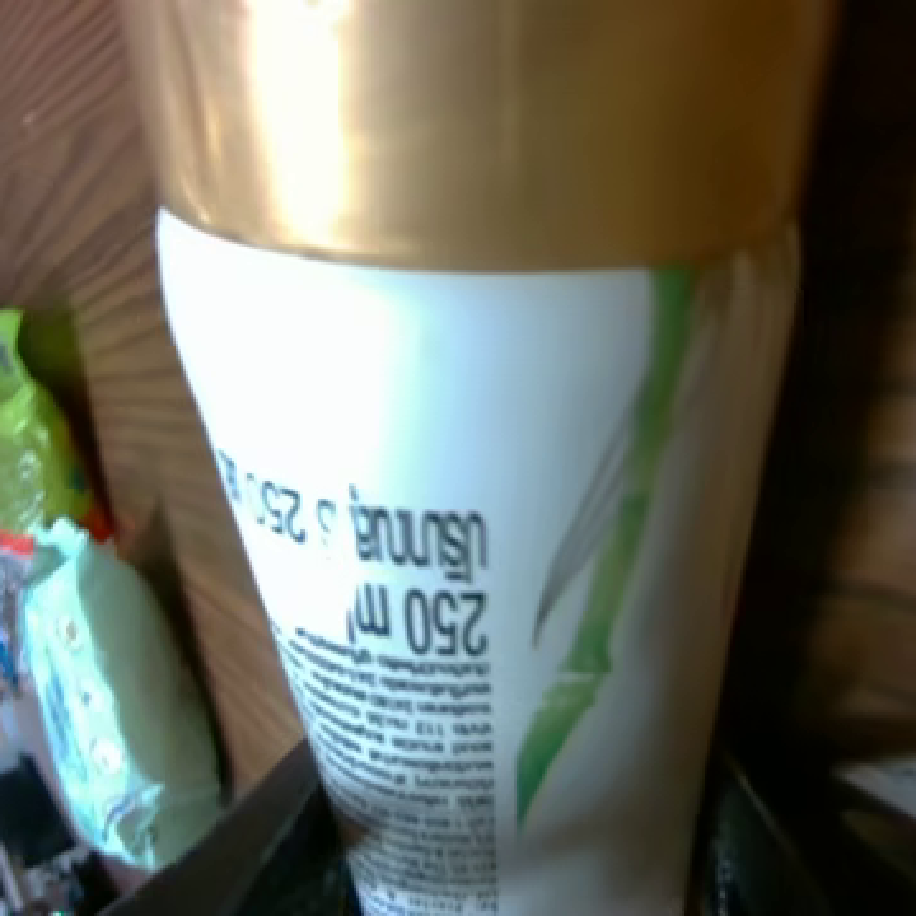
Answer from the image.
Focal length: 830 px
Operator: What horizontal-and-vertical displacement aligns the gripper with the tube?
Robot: Roughly 0.003 m to the left and 0.066 m up.
